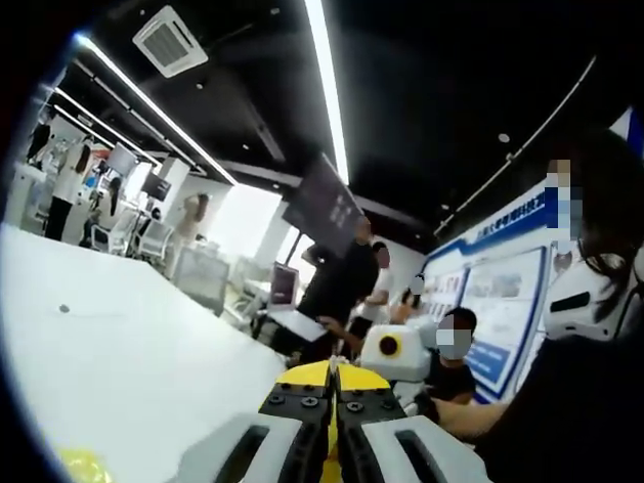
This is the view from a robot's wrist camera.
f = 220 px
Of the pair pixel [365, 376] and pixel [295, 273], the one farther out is pixel [295, 273].
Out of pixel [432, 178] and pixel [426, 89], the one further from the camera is pixel [432, 178].
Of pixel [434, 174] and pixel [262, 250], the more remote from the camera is pixel [262, 250].
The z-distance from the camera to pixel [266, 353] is 73 centimetres.
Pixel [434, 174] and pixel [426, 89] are 140 centimetres apart.
